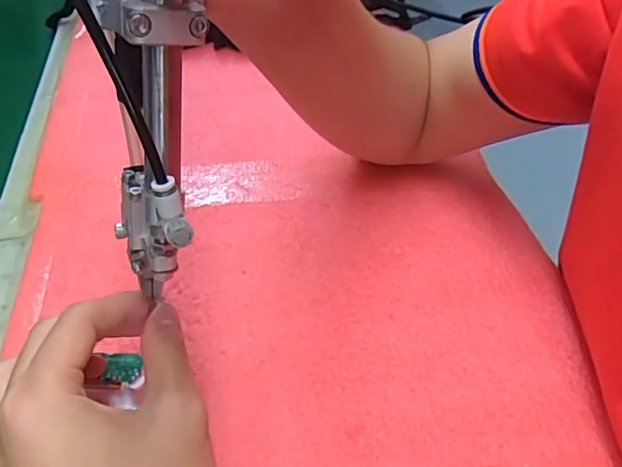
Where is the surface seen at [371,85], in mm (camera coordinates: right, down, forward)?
(34, -86, 314)

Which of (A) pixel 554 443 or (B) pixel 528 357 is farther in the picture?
(B) pixel 528 357

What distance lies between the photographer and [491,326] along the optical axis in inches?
13.48

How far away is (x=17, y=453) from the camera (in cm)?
19.0

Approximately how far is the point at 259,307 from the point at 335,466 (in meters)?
0.102

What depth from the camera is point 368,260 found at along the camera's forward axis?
14.72 inches

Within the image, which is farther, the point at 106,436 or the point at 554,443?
the point at 554,443

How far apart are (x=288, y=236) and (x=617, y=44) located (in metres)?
0.218

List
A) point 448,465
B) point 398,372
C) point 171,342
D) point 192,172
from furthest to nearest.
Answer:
point 192,172 → point 398,372 → point 448,465 → point 171,342

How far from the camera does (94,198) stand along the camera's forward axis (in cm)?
39.8

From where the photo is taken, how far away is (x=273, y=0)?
21.3cm

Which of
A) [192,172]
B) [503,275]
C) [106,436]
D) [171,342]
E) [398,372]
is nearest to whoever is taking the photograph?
[106,436]

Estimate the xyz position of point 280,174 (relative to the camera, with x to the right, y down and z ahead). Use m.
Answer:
(-0.025, -0.047, 0.431)

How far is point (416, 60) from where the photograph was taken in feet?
1.142

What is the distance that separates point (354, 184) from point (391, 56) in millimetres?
130

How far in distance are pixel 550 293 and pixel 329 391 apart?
0.534 ft

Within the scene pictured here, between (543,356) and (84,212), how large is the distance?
1.036 feet

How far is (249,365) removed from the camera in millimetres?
311

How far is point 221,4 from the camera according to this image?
20.6 cm

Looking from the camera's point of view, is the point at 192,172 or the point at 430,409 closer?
the point at 430,409

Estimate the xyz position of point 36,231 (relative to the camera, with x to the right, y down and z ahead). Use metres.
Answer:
(-0.193, -0.001, 0.370)

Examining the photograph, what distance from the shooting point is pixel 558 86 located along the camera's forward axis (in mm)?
302

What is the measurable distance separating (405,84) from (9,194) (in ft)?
0.992
